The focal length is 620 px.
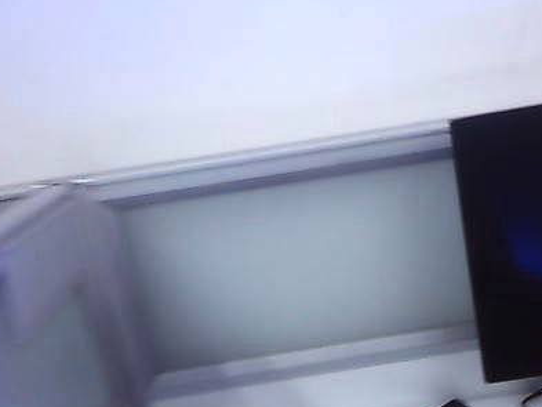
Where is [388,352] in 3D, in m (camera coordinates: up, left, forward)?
(-0.201, -0.158, 0.834)

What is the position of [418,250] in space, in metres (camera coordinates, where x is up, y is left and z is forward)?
(-0.062, -0.194, 0.810)

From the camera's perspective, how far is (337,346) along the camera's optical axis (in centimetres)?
85.9

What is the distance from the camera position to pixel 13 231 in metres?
0.65

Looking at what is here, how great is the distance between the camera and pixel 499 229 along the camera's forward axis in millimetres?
674

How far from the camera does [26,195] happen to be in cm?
81.0

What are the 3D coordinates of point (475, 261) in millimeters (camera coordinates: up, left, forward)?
(-66, -230, 688)

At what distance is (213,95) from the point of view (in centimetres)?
77.2

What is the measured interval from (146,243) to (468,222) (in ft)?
1.34

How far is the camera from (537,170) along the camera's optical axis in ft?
2.14

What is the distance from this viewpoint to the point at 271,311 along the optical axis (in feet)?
2.80

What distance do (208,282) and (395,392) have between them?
0.959 ft

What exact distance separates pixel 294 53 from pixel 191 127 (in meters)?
0.16

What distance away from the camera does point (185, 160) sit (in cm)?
79.6

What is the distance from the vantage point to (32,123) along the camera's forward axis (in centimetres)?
80.3

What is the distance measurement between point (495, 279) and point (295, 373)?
0.30m

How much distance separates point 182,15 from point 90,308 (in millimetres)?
371

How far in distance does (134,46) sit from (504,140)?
0.44 meters
